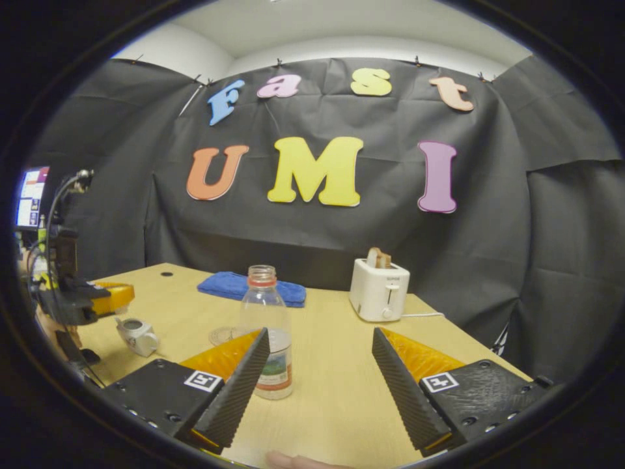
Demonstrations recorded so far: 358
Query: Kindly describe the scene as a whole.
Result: A light wood-coloured table stands before a black curtain-like backdrop decorated with large colourful letters. On the table are a clear bottle, a white toaster with bread in it, a folded blue cloth and a cup, while another device with an orange part is visible at the left. Two dark gripper jaws with orange parts reach in from the bottom of the view.
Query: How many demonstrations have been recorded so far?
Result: 358 demonstrations
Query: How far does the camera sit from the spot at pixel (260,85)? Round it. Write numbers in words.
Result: ninety centimetres
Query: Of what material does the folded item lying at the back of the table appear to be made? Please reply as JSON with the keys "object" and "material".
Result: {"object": "folded item at the back of the table", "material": "fabric"}
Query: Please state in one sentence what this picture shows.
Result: The picture shows a wide-angle view of a gripper's two jaws over a light-coloured table holding a bottle, a toaster, a cup and a blue cloth, with colourful letters on a dark backdrop behind it.
